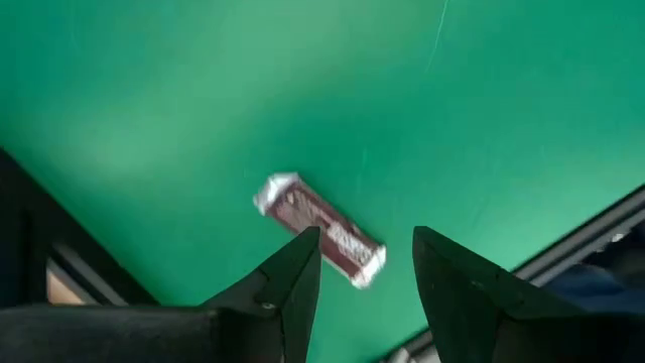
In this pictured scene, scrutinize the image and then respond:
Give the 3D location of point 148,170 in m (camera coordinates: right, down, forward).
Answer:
(-0.105, -0.008, 0.192)

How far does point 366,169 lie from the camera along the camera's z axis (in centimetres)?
20.0

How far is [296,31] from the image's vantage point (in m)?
0.178

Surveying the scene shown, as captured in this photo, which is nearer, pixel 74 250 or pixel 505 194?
pixel 74 250

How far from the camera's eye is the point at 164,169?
19.2 centimetres

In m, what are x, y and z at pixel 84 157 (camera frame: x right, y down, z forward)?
(-0.140, -0.016, 0.188)

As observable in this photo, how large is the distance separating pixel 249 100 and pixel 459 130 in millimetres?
126

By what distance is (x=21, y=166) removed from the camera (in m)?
0.187

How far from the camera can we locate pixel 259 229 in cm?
20.5

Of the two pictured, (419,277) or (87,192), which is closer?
(419,277)

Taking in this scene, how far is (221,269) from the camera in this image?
0.689ft

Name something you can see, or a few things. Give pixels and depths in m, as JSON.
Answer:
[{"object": "dark brown wrapped bar", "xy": [336, 238], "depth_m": 0.197}]

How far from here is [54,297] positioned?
190mm

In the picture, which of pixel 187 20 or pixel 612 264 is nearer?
pixel 187 20

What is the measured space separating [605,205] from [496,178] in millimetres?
80

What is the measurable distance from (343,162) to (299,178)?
2.8 cm

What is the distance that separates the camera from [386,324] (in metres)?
0.228

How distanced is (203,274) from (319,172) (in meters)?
0.101
